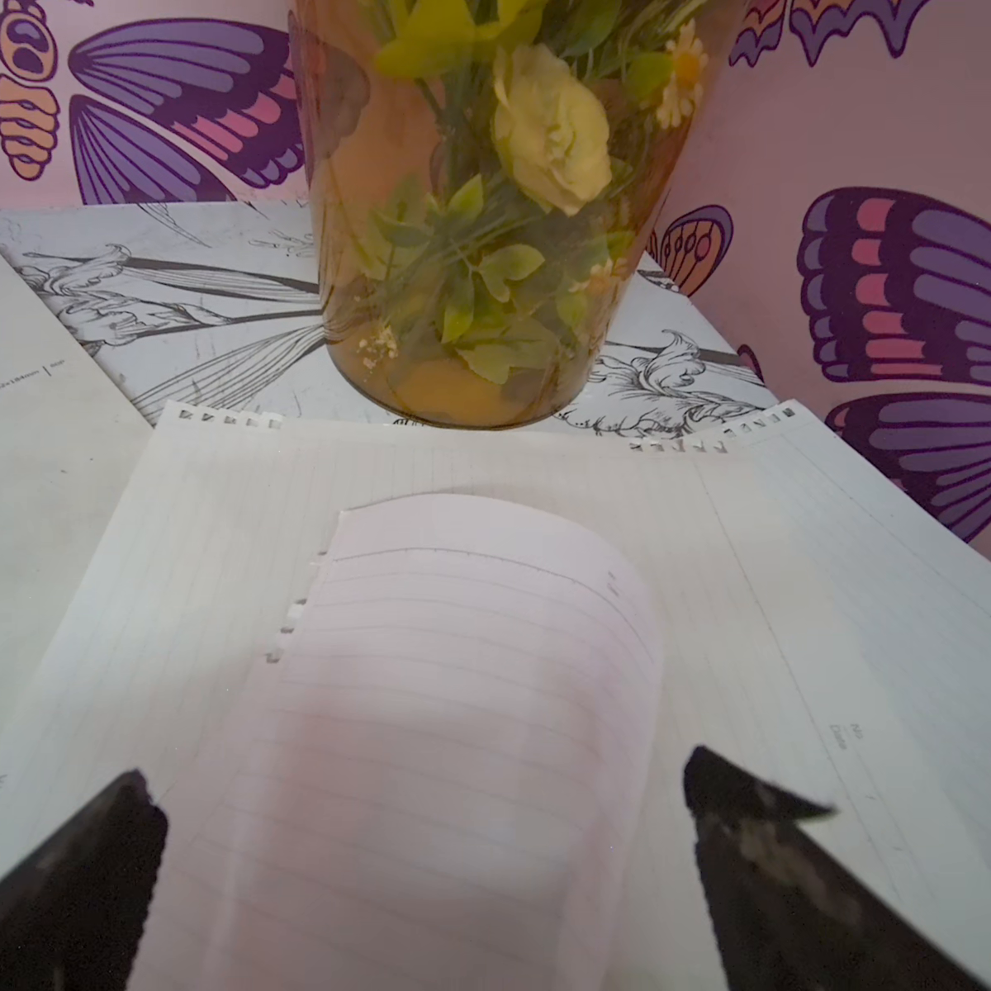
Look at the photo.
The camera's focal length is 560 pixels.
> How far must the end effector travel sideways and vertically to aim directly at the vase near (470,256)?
right 0.015 metres, then up 0.068 metres
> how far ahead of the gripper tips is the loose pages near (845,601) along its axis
~0.113 metres
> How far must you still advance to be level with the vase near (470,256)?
~0.154 metres
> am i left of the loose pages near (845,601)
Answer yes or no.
yes
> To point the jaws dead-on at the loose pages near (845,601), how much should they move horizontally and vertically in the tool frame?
right 0.162 metres, then down 0.045 metres
